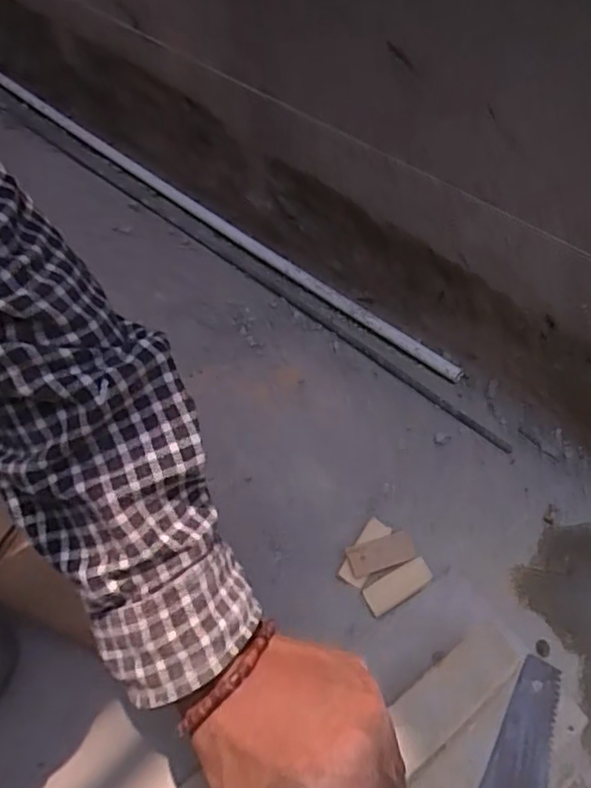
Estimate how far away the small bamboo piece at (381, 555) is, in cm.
54.1
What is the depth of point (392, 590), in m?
0.523
